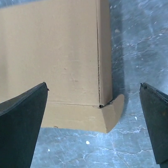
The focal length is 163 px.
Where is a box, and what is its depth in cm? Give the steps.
Location: (45, 48)
Endpoints: (38, 0), (59, 127)
Span in the image = √((59 − 38)² + (127 − 0)²) = 129 px
Actual span ≈ 22.6 cm
Distance from the camera = focal length × actual span ÷ span in the image = 163 × 22.6 ÷ 129 = 28.6 cm
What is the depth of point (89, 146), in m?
0.322
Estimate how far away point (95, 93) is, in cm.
24.7
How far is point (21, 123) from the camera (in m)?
0.096
